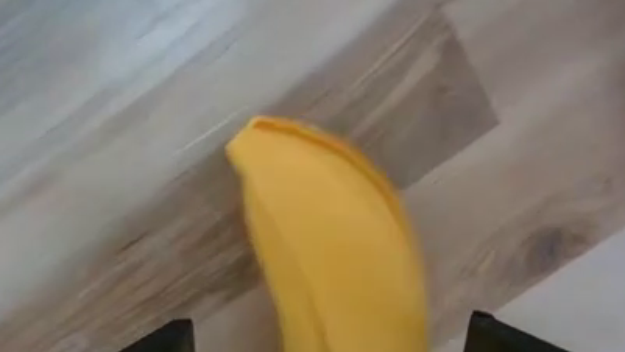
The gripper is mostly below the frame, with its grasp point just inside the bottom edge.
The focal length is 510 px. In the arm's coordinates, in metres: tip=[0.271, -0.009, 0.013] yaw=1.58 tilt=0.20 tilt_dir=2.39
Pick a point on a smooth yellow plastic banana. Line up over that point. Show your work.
Smooth yellow plastic banana: pixel (331, 235)
Going straight down, the gripper lands at: (325, 338)
Gap right in the picture: about 0.000 m
Gap up in the picture: about 0.023 m
Picture right, in the arm's axes = (cos(yaw), sin(yaw)) = (cos(1.58), sin(1.58)) = (-0.009, 1.000)
Picture up, in the arm's axes = (-sin(yaw), cos(yaw)) = (-1.000, -0.009)
Move = gap right * picture right + gap up * picture up = 0.000 * (-0.009, 1.000) + 0.023 * (-1.000, -0.009) = (-0.023, 0.000) m
Goal = tip + move = (0.271, -0.009) + (-0.023, 0.000) = (0.248, -0.009) m
Length of the move = sqrt((-0.023)^2 + 0.000^2) = 0.023 m
Lined up already (within 0.02 m)? 0.023 >= 0.02, so no
